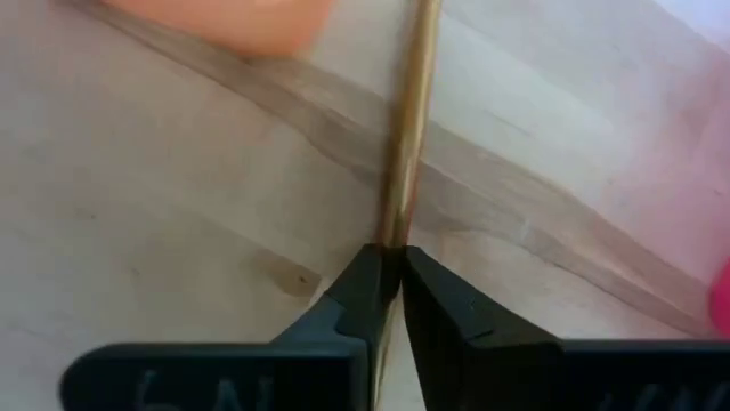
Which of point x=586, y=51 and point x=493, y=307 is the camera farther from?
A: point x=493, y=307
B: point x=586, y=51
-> B: point x=586, y=51
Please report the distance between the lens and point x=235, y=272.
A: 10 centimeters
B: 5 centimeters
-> A: 10 centimeters
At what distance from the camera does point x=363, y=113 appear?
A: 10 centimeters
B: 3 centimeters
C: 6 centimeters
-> A: 10 centimeters
